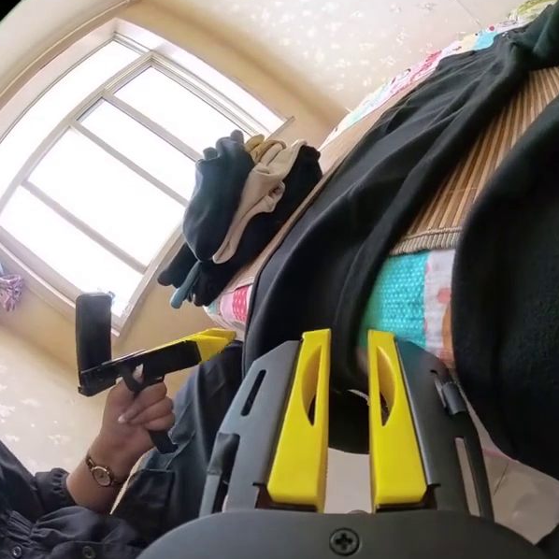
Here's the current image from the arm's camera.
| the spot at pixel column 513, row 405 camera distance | 8.2 centimeters |
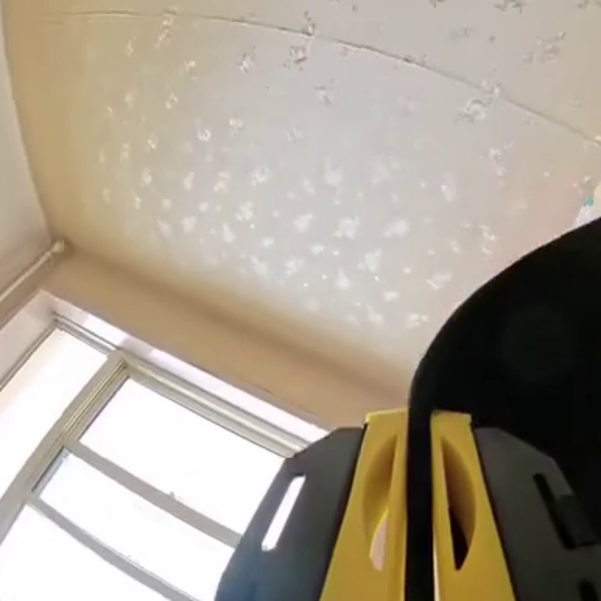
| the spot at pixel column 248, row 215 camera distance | 192.0 centimeters |
